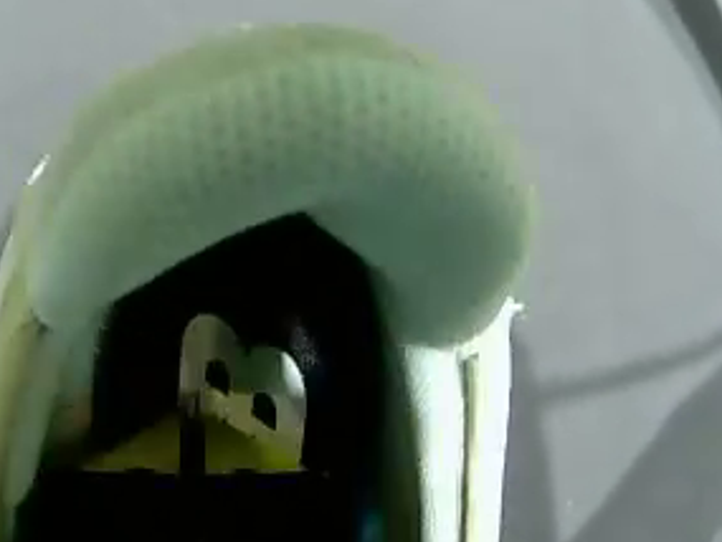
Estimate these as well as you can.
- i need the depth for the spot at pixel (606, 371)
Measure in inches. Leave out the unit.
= 8.0
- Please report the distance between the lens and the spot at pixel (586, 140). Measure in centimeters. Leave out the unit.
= 21.7
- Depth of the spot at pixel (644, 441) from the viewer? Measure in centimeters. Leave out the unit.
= 21.1
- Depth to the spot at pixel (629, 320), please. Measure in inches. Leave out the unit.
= 8.4
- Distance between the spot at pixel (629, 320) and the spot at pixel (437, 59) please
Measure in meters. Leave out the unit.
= 0.135
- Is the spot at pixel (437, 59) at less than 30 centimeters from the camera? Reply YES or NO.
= YES
